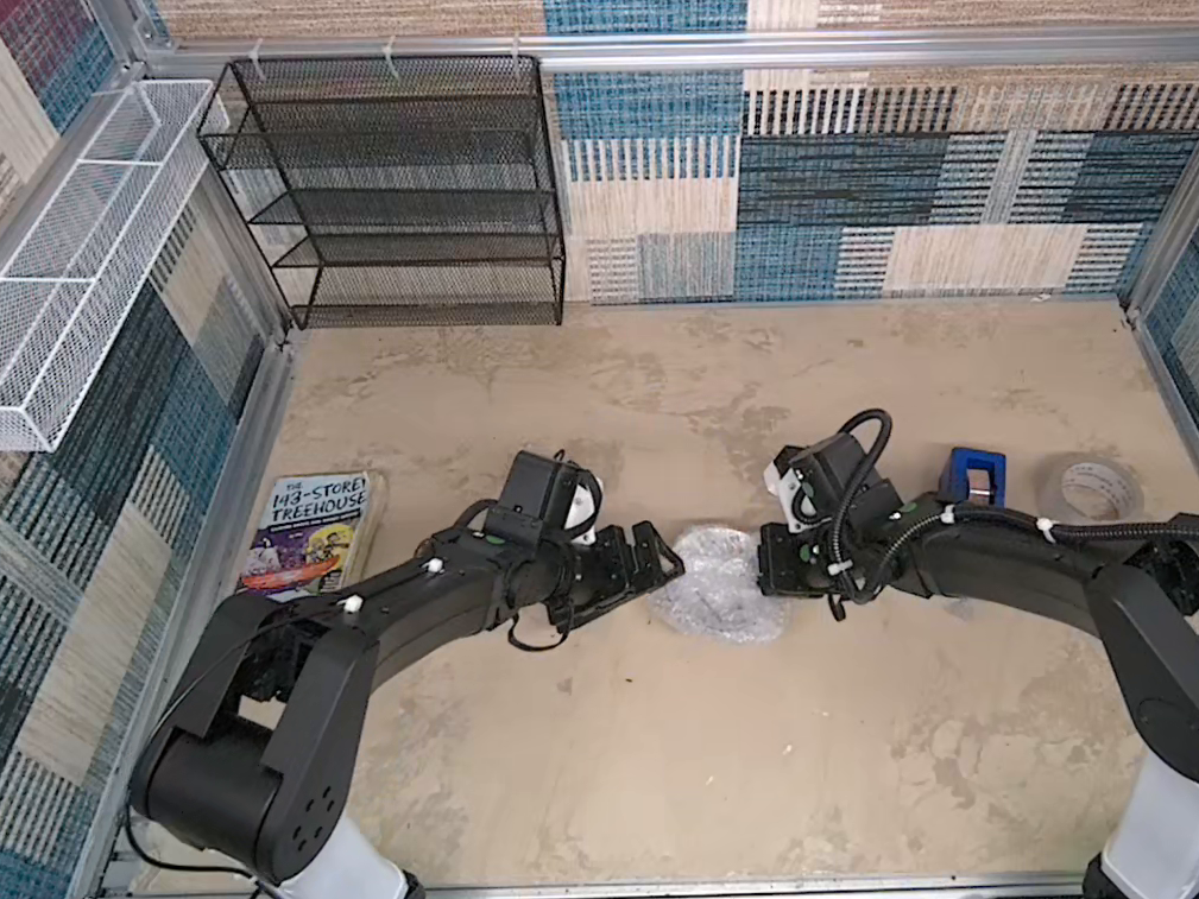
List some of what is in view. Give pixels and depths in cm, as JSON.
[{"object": "white wire mesh basket", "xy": [30, 354], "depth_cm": 72.9}, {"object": "blue tape dispenser", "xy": [958, 463], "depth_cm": 99.9}, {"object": "black wire shelf rack", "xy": [370, 190], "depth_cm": 112.1}]
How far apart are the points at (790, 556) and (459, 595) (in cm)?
34.8
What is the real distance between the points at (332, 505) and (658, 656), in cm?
40.4
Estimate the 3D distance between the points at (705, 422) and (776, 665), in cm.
31.8
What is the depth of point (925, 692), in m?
0.90
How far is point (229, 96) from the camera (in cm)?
93.9
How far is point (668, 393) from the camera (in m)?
1.14
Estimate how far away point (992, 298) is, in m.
1.27
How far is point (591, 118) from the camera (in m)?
1.05
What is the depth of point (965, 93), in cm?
103.9
